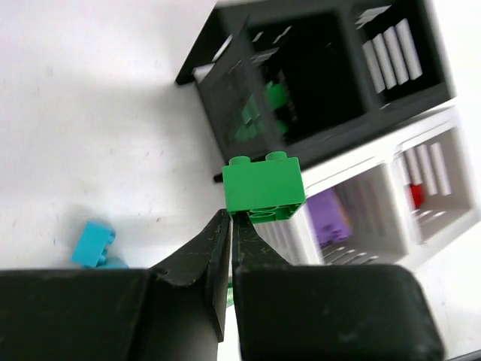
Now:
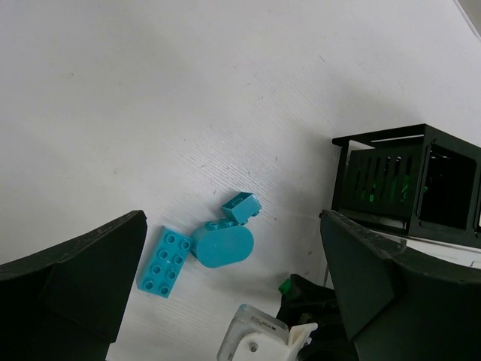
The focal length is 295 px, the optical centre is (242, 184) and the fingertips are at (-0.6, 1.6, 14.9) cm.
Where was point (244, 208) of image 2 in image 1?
[86, 247]
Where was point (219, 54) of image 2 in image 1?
out of view
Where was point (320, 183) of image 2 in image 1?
[192, 143]
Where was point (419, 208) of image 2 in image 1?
[280, 128]
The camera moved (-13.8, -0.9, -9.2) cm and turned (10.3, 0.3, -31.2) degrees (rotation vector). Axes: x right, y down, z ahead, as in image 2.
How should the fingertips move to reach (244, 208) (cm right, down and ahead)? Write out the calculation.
Same point in image 1: (86, 247)
Lens distortion: small
Corrected for the turn = (86, 247) rotated by (-10.3, -0.3, 31.2) degrees = (55, 207)
Shift in x = 55 - 244 = -189 px
Pixels from centre = 55 - 242 = -187 px
Depth = (focal length * move right - pixels from centre * move ahead) / shift = (295 * (-13.8) - (-187) * (-9.2)) / (-189) = (-4071 - 1720.4) / (-189) = -5791.4 / (-189) = 30.6 cm
Right of the camera = (x - centre x) * depth / focal length = (244 - 242) * 30.6 / 295 = 0.2 cm
Down from the camera = (y - centre y) * depth / focal length = (208 - 184) * 30.6 / 295 = 2.5 cm
Offset = (right, down, depth) - fingertips = (0.2, 2.5, 30.6) - (-0.6, 1.6, 14.9) = (0.8, 0.9, 15.7) cm
Between the fingers? no
